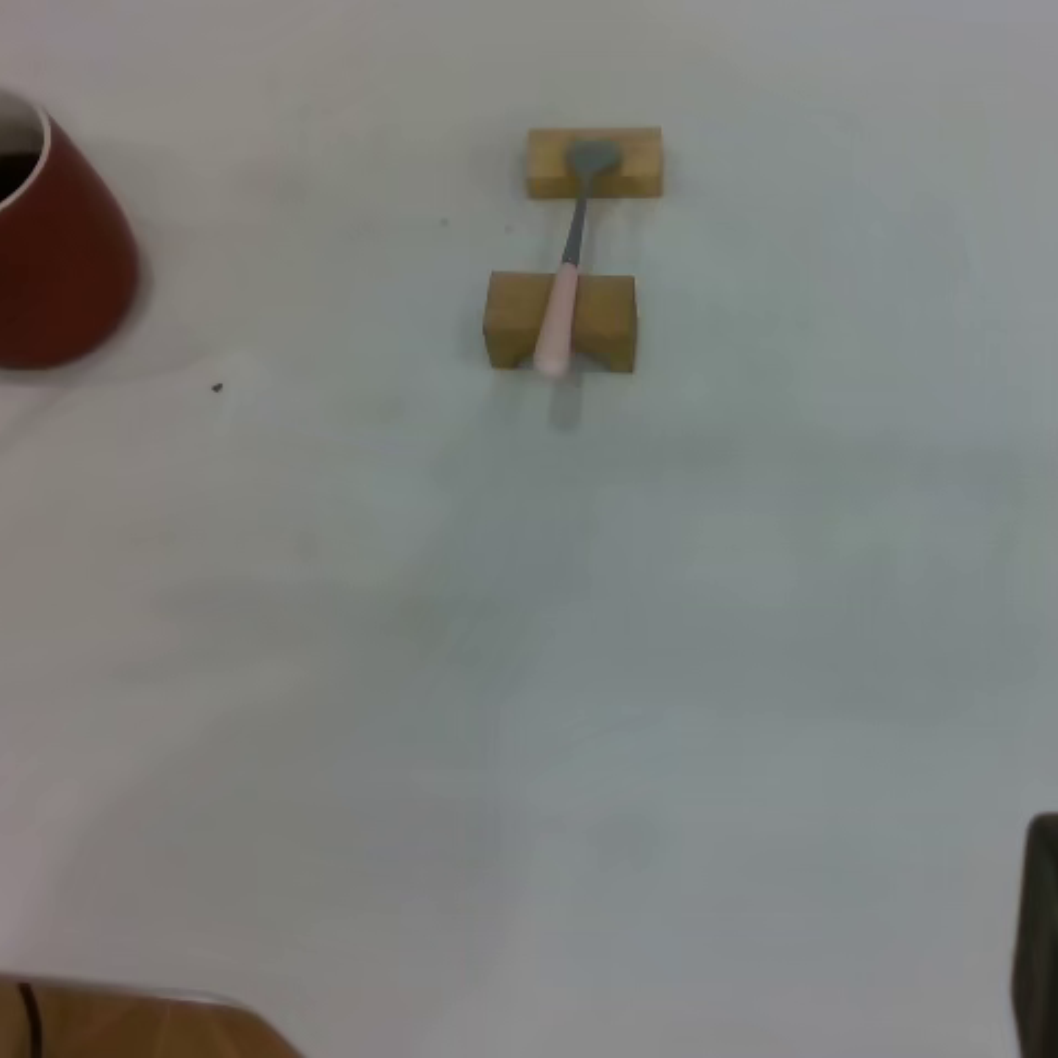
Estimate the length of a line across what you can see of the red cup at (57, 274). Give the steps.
Actual size ≈ 9.8 cm
Edge pixels: (57, 124), (57, 364)
Size in the image = 364 - 124 = 240 px
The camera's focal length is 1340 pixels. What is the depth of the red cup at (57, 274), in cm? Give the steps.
Distance = focal length · actual size / size in the image = 1340 · 9.8 / 240 = 54.7 cm
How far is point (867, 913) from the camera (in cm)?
45.9
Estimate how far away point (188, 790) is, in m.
0.482
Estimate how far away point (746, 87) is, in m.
0.646
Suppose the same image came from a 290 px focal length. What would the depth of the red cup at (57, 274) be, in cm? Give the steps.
Distance = focal length · actual size / size in the image = 290 · 9.8 / 240 = 11.8 cm
